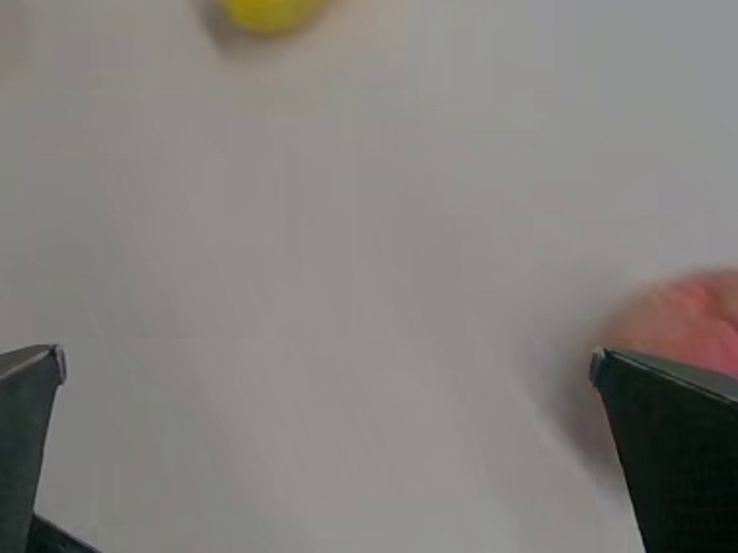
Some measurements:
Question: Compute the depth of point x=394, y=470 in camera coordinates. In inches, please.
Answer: approximately 10.3 in

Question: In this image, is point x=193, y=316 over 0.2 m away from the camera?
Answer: yes

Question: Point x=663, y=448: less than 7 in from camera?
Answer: yes

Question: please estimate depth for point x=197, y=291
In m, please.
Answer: approximately 0.285 m

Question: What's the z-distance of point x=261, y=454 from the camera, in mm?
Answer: approximately 262 mm

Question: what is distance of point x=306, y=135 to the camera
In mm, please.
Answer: approximately 311 mm

